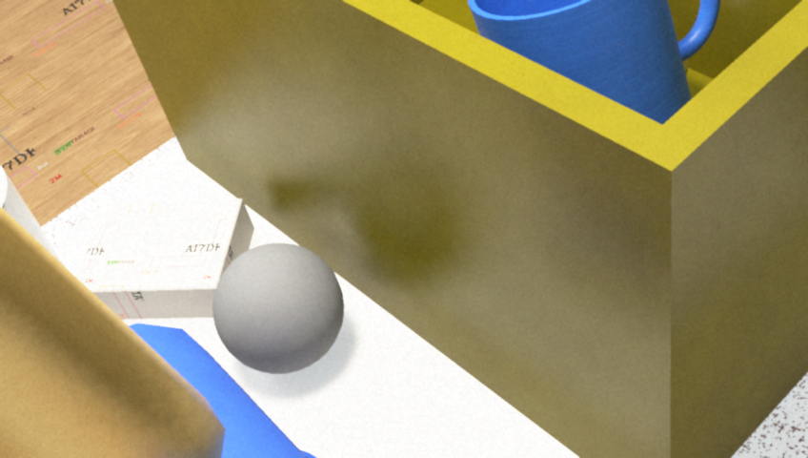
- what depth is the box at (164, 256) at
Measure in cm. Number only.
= 59.0
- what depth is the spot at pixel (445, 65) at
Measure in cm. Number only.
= 36.0
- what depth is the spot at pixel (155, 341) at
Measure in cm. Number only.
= 41.3
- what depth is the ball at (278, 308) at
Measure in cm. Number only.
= 50.8
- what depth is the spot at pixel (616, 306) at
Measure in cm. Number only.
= 37.6
